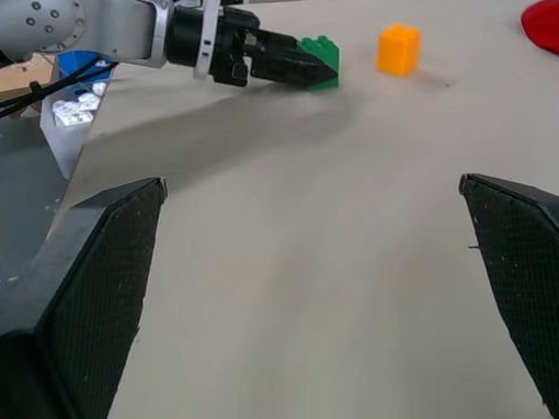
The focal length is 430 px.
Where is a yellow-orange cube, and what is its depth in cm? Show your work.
Location: (400, 43)
Edge pixels: (396, 74), (401, 24)
Size in pixels = √((401 − 396)² + (74 − 24)²) = 50 px
Physical size ≈ 4.9 cm
Depth = focal length × physical size ÷ size in pixels = 430 × 4.9 ÷ 50 = 42.1 cm
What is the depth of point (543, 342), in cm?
7.1
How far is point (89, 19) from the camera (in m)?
0.315
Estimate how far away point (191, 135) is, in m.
0.346
